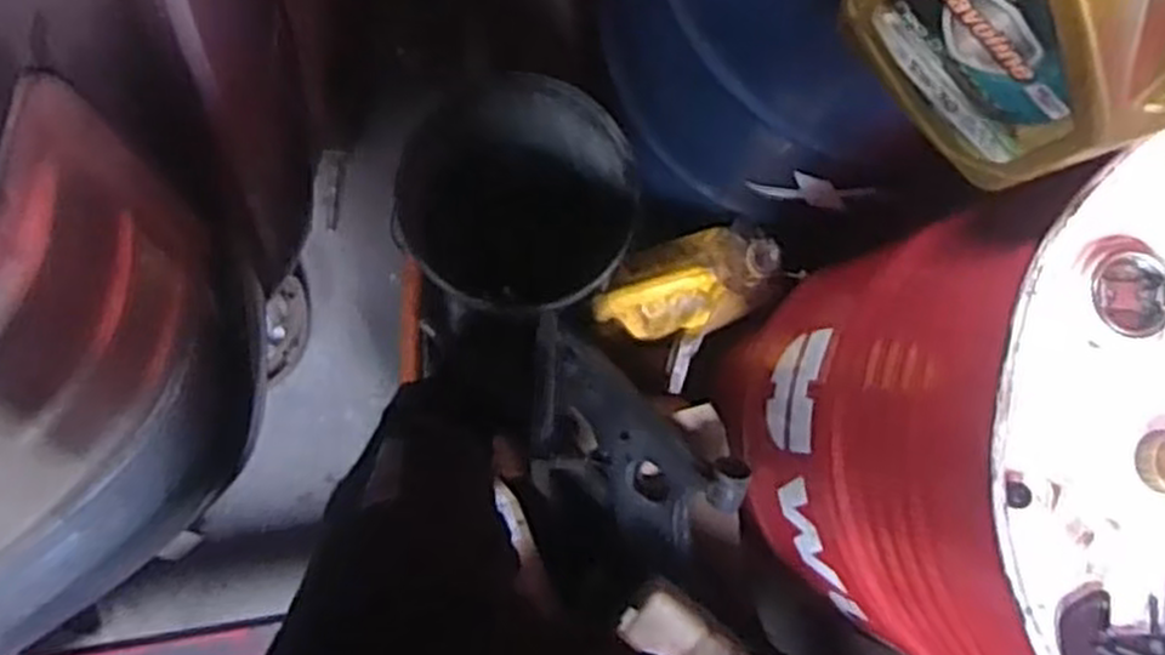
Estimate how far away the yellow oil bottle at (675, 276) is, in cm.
129.0
